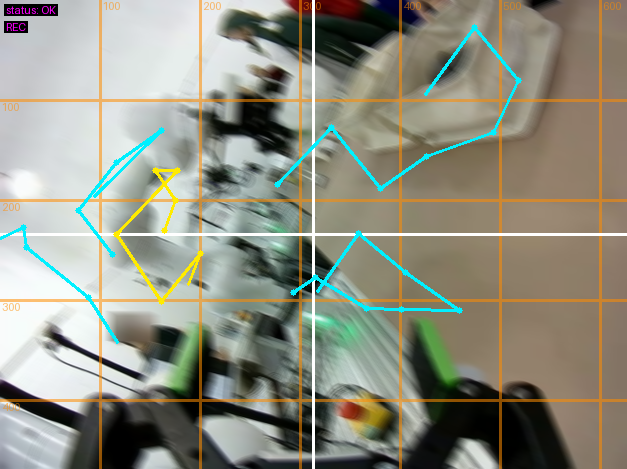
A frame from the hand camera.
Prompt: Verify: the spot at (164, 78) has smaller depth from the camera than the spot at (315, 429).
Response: no

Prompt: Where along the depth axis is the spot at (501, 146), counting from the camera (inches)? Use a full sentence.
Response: The spot at (501, 146) sits 17.3 in from the camera.

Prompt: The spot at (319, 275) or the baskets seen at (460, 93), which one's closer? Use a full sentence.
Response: In the depth comparison of the baskets seen at (460, 93) and the spot at (319, 275), the closer one is the baskets seen at (460, 93).

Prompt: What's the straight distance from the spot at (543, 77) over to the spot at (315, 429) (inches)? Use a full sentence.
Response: The straight-line distance between the spot at (543, 77) and the spot at (315, 429) is 33.0 in.

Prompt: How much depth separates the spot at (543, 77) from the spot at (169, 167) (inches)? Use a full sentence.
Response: From the camera, the spot at (169, 167) is more distant than the spot at (543, 77) by 10.7 in.

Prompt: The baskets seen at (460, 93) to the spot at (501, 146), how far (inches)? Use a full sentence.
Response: Taking depth into account, the baskets seen at (460, 93) and the spot at (501, 146) are 4.2 in apart.

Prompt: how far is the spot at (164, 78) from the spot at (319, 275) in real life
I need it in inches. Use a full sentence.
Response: The direct distance between the spot at (319, 275) and the spot at (164, 78) works out to 136.0 in.

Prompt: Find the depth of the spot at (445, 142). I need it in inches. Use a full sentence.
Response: Looking through the camera, the spot at (445, 142) is about 22.5 in away.

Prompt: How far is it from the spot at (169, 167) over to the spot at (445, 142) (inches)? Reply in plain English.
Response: Straight-line distance, the spot at (169, 167) to the spot at (445, 142): 20.2 in.

